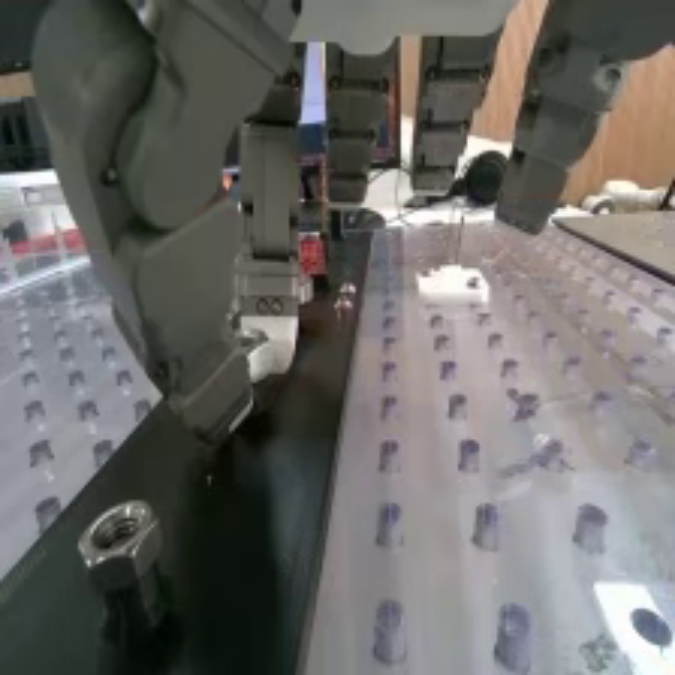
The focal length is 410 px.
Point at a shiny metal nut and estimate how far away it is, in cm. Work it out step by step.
Position in the image: (122, 546)
Edge pixels: (106, 514), (137, 576)
Apparent span = sqrt((137 - 106)^2 + (576 - 514)^2) = 69 px
Actual span ≈ 1.3 cm
Distance = focal length * actual span / apparent span = 410 * 1.3 / 69 = 7.7 cm
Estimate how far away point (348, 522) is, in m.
0.106
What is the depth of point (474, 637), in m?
0.079
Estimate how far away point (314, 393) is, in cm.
14.7
